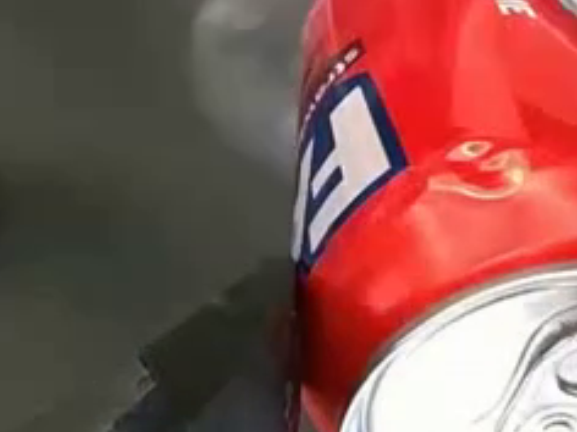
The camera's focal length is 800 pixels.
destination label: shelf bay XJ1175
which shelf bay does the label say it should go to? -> shelf bay XJ1175
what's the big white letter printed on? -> the big white letter is on a dark blue patch on the side of the can.
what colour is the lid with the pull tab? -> silver
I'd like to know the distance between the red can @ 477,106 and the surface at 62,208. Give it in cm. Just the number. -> 27.8
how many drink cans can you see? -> just one
